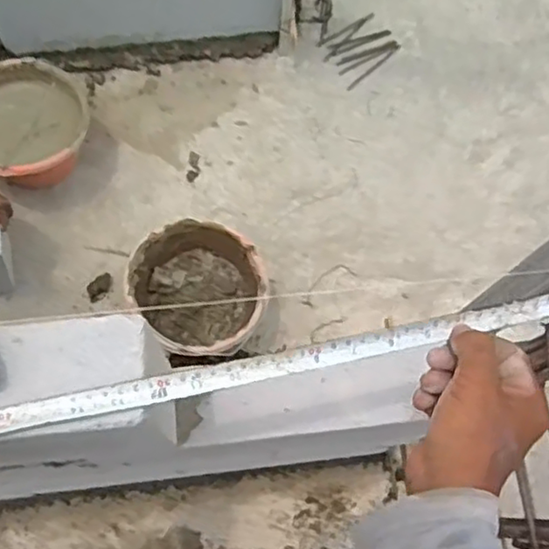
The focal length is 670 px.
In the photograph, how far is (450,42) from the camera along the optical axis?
155.6cm

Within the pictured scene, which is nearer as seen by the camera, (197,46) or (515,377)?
(515,377)

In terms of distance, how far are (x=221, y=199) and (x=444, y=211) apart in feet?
1.55

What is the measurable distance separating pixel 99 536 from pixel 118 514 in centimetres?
4.8

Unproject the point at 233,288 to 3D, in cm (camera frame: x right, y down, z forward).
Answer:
(-7.9, 2.6, 129.6)

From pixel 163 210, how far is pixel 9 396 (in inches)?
40.02

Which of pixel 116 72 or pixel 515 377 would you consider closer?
pixel 515 377

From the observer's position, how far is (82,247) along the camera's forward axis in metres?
1.37

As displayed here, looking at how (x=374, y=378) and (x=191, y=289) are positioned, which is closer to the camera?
(x=374, y=378)

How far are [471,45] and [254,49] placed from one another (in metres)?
0.50

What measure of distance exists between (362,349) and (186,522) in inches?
35.38

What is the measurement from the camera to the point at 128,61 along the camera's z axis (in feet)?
4.93

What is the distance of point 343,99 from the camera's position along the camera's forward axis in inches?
59.65

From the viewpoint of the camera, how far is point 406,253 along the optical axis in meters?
1.40

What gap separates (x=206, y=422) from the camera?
2.065 feet

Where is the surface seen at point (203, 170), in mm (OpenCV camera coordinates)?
(-152, -221, 1431)

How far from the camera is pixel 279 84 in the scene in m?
1.53

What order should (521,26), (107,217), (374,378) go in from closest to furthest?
(374,378)
(107,217)
(521,26)

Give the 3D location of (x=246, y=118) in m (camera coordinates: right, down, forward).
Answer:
(-0.061, -0.345, 1.488)

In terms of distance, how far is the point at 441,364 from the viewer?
44.1 centimetres

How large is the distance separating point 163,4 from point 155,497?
98.8 centimetres

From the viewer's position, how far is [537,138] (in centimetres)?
149.9

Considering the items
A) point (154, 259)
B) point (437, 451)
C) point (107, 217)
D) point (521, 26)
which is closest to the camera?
point (437, 451)
